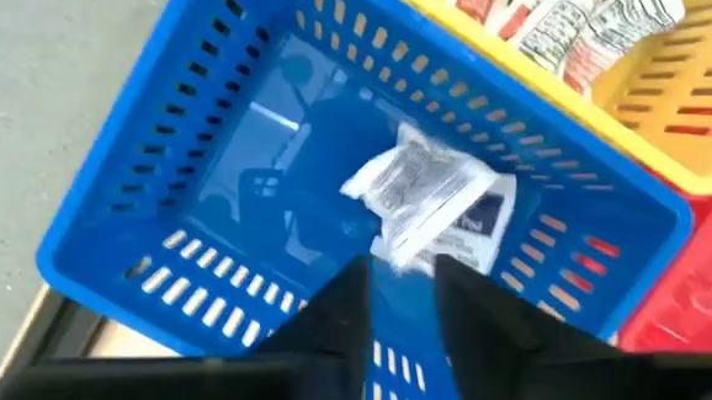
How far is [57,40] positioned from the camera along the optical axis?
14.9 centimetres

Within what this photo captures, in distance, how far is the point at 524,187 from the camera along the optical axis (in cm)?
15.8

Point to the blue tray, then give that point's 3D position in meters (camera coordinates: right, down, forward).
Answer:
[198,184], at (-0.061, -0.006, 0.154)

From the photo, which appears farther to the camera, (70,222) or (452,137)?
(452,137)

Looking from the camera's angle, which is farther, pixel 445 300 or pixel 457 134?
pixel 457 134

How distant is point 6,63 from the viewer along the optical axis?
0.493 feet

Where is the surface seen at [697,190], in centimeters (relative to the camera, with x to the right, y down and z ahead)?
(9.3, -0.3, 10.6)

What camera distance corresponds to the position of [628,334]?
169mm

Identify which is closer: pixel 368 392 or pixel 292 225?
pixel 368 392

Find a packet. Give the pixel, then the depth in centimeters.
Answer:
(432, 201), 14.5 centimeters

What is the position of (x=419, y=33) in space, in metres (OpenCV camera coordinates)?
(0.016, -0.042, 0.099)

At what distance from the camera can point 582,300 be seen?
123 mm

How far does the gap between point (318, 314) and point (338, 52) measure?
103 mm

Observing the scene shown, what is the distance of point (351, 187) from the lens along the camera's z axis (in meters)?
0.154

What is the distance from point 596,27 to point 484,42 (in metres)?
0.072

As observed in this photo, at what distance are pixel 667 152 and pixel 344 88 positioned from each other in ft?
0.358

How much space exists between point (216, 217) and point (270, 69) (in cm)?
6.1

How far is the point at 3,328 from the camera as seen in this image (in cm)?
16.8

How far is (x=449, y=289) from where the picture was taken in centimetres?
8.9
